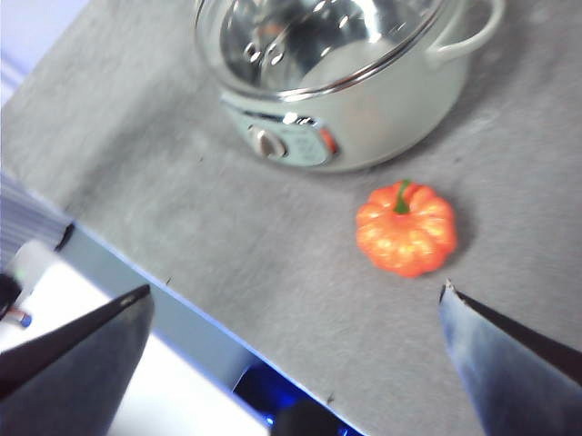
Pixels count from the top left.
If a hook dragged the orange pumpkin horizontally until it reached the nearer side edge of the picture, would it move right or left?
right
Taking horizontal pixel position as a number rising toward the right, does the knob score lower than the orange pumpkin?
yes
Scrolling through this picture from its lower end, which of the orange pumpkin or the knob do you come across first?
the orange pumpkin
